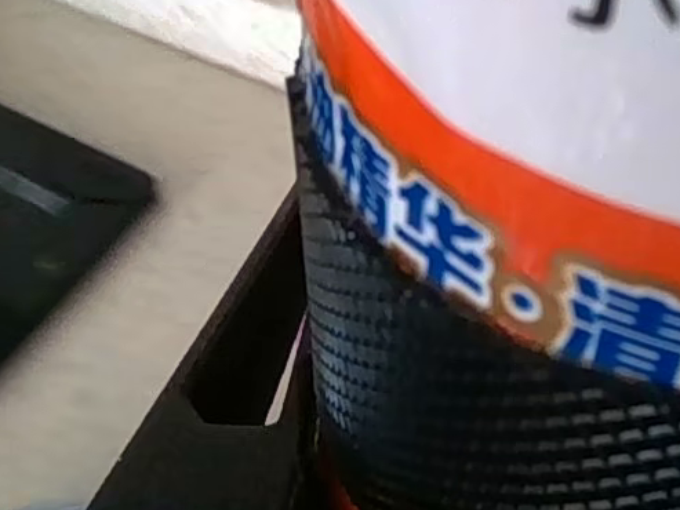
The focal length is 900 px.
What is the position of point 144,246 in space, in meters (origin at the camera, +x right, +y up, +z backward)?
(-0.061, 0.003, -0.299)

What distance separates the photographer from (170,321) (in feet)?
0.921

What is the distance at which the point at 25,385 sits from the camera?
0.912 feet

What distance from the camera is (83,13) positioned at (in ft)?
1.215

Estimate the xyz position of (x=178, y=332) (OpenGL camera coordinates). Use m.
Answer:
(-0.046, -0.023, -0.278)

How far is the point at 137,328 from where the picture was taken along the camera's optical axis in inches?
11.09

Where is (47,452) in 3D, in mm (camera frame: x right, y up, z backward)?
(-79, -54, -264)

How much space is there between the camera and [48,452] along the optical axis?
26.4 cm

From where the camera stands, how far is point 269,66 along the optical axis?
323mm

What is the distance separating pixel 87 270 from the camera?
0.297 metres

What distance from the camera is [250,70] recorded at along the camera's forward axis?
33.1 centimetres

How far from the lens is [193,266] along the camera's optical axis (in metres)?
0.291
